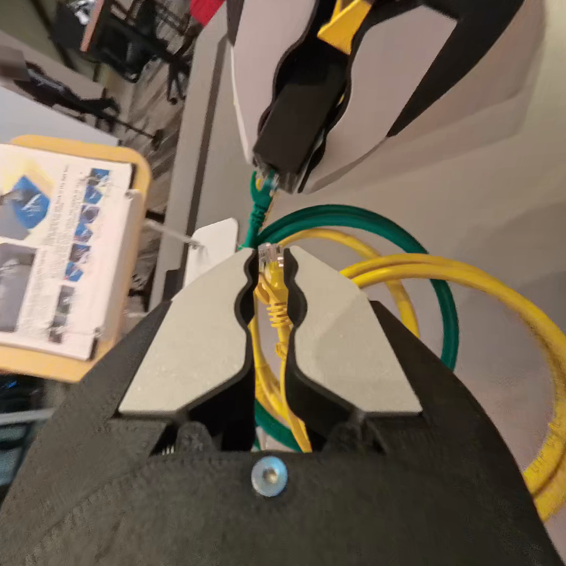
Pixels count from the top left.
Query: Is the point at (202, 548) nearer the camera than the grey table at (470, 189), or is it the reverse?
(A) the grey table at (470, 189)
(B) the point at (202, 548)
Result: (B)
Query: distance from camera to the point at (414, 285)?
(A) 29 in
(B) 11 in
(C) 18 in
Result: (B)
Query: Which is nearer in depth, the point at (451, 155) or the point at (300, 102)?
(A) the point at (451, 155)
(B) the point at (300, 102)
Result: (B)
Query: Depth comparison between the point at (277, 92) and the point at (295, 276): which is farther?
(A) the point at (277, 92)
(B) the point at (295, 276)
Result: (A)
Query: Judging from the image, how far is the point at (295, 276) from the grey table at (470, 189)?
(A) 6 in
(B) 2 in
(C) 9 in
(D) 4 in
Result: (C)
Query: If I drew a straight line from the point at (414, 285) to the point at (300, 102), how long would it be?
(A) 5 in
(B) 8 in
Result: (B)
